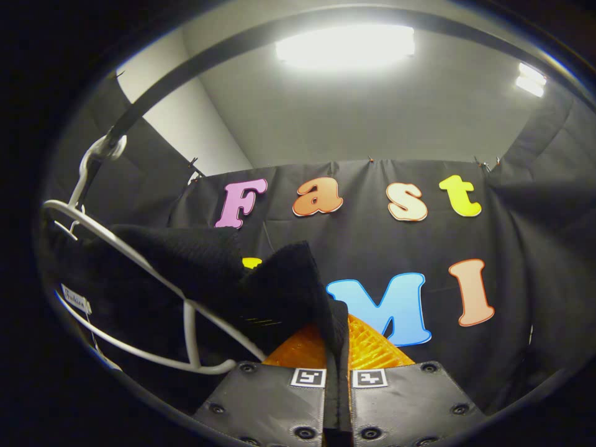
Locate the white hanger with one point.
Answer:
(123, 247)

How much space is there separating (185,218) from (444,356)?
1.358 m

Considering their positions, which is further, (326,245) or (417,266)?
(326,245)

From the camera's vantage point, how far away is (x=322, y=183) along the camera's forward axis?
96.6 centimetres

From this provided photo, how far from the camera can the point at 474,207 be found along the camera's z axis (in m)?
0.630

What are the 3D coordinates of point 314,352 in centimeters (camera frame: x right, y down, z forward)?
(0.4, 7.4, 8.1)

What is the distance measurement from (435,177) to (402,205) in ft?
1.012

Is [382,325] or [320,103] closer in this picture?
[382,325]

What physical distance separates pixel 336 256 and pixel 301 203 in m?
0.341

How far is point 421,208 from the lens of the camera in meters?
0.721

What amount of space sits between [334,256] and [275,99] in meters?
1.990

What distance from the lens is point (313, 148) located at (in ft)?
7.450

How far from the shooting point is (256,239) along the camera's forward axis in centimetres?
85.5

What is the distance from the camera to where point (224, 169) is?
7.160 ft

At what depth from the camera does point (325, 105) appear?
5.667ft

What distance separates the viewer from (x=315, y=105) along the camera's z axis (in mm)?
1751

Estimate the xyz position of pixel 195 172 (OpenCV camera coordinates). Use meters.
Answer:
(-0.875, -0.466, 1.449)

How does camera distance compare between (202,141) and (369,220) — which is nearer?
(369,220)
